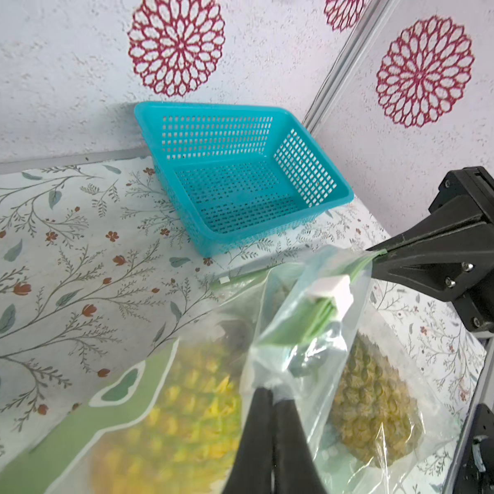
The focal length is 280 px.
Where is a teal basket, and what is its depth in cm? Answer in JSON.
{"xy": [250, 179], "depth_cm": 60.4}
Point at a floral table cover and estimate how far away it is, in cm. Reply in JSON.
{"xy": [55, 266], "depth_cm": 34.8}
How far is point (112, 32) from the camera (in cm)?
37.2
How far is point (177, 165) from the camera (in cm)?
52.9
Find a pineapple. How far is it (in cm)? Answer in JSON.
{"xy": [373, 417], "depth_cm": 31.4}
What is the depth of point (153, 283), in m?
0.388
